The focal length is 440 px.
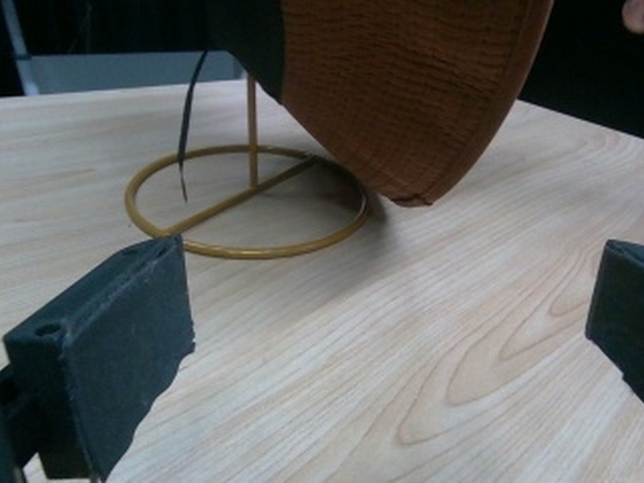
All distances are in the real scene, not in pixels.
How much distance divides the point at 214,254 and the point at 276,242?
3.6 centimetres

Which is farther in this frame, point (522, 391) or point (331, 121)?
point (331, 121)

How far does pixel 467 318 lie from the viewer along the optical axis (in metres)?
0.212

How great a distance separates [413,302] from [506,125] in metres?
0.382

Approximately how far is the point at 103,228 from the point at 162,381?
0.202 metres

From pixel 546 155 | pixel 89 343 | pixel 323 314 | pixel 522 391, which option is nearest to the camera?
pixel 89 343

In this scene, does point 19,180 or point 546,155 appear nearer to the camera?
point 19,180

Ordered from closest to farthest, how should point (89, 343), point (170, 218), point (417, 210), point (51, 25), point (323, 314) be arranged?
point (89, 343)
point (323, 314)
point (170, 218)
point (417, 210)
point (51, 25)

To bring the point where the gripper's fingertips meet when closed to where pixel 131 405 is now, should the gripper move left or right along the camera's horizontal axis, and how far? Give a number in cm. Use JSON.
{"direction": "left", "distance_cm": 4.8}

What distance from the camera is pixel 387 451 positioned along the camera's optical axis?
0.150 metres

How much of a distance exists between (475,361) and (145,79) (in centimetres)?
178.9

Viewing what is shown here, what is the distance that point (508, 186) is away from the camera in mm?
358

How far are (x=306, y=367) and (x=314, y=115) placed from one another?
123 millimetres

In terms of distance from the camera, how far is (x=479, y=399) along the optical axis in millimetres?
171

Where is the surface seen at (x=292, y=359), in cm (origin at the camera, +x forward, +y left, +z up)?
(18.4, 1.2, -4.9)

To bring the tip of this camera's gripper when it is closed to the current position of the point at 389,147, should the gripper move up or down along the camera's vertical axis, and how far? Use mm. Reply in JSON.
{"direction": "up", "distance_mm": 53}

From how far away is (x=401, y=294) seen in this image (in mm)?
225

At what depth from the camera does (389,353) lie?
0.623ft

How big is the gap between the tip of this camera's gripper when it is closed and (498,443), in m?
0.092

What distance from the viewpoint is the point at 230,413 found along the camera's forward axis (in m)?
0.160

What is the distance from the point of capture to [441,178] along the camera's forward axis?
207 mm

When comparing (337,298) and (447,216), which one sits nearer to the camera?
(337,298)

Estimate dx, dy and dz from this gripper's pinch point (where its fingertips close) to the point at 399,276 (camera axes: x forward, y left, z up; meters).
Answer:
(0.126, -0.026, -0.012)

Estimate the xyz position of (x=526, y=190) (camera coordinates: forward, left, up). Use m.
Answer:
(0.355, -0.171, 0.043)

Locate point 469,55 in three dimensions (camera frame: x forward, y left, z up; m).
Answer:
(0.172, -0.060, 0.075)

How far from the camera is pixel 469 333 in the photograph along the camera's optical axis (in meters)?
0.204

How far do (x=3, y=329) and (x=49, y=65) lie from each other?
1.616m
